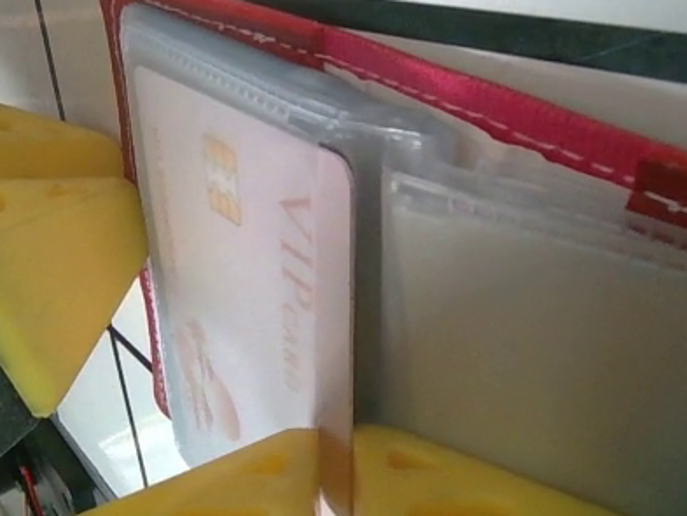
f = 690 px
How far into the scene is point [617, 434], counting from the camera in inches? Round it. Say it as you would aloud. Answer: Three inches
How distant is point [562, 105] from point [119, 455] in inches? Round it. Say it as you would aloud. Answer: Nine inches
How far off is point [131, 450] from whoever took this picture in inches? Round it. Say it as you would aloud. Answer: Nine inches
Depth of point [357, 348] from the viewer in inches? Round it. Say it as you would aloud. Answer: Three inches
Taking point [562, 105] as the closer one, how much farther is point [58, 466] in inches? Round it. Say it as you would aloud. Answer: Ten inches
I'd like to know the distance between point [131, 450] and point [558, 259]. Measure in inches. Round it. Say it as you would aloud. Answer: Eight inches
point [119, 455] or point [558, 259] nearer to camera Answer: Point [558, 259]
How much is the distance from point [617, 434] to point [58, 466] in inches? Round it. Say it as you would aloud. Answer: Twelve inches
